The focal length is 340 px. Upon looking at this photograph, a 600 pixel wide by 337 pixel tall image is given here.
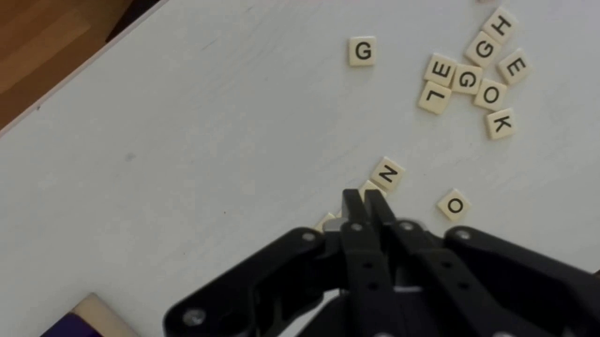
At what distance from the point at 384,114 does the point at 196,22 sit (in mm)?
145

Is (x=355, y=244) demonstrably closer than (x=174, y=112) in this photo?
Yes

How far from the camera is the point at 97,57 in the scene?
0.238m

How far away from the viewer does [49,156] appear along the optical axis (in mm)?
248

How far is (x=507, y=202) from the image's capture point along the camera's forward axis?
258 millimetres

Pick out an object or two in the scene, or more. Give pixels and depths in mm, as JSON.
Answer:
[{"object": "off-white table", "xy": [187, 117], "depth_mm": 244}]

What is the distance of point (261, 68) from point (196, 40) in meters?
0.048

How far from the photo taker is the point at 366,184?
25.4 centimetres

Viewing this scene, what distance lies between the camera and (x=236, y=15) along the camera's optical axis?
0.765 feet

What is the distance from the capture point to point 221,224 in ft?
0.852

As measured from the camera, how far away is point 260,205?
10.13 inches

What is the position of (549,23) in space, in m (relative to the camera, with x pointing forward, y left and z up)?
(0.237, -0.170, 0.101)

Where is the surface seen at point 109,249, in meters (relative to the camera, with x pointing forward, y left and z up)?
(0.262, 0.146, -0.060)

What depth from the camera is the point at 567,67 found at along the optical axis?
0.242m

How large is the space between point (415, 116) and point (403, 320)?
0.193 meters

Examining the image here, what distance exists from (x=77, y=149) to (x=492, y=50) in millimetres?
300

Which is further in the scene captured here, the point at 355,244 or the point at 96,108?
the point at 96,108

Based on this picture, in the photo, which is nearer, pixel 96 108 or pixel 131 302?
pixel 96 108
